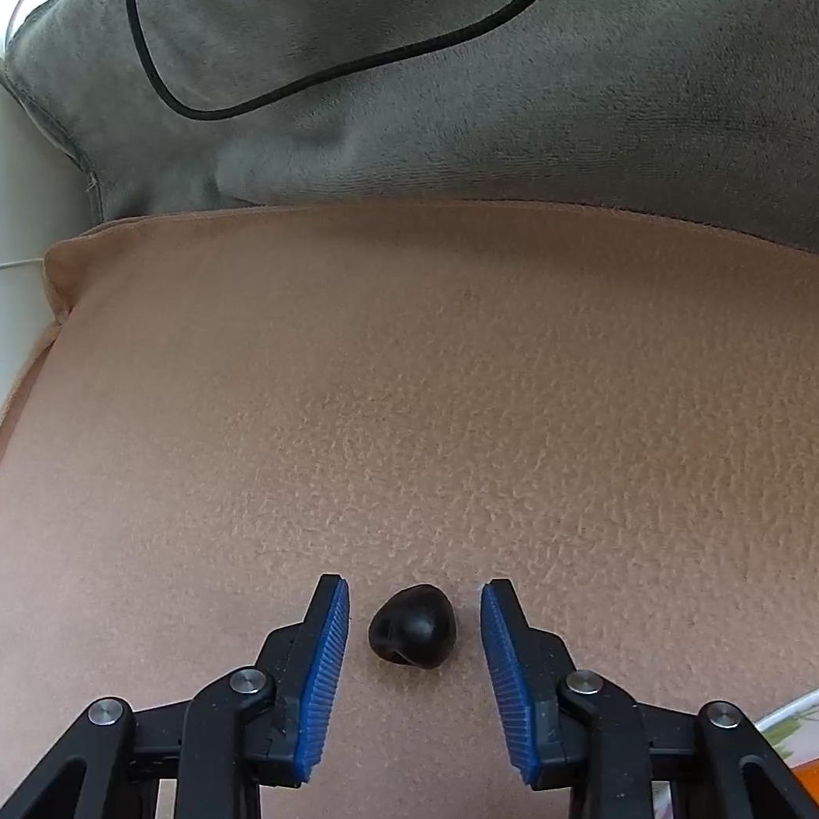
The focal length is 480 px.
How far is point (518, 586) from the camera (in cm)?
13.3
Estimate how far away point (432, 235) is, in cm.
18.5
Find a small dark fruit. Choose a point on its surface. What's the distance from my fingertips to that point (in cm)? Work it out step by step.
Where the fingertips would meet: pixel (412, 603), depth ≈ 12.9 cm
Small dark fruit: pixel (412, 626), depth ≈ 12.2 cm
Ahead = object depth − fingertip depth = 12.2 − 12.9 = -0.7 cm
Right of the fingertips ≈ 0.0 cm
Down from the fingertips ≈ 0.4 cm
Total distance = √(ahead² + right² + down²) = √((-0.7)² + 0.0² + 0.4²) = 0.8 cm
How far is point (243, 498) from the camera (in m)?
0.174
